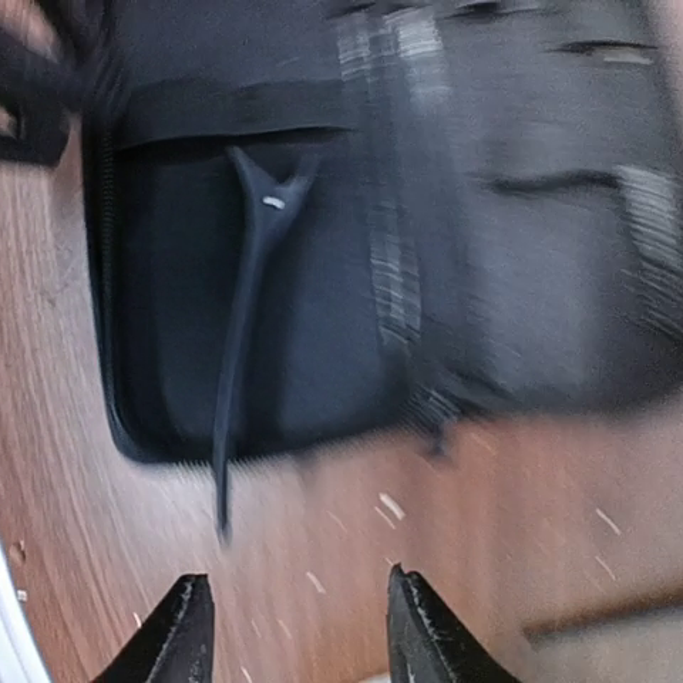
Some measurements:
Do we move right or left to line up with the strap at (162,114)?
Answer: left
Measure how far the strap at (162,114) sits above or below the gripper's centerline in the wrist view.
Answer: 0.096 m up
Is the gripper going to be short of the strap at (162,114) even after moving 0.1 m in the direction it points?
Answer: nope
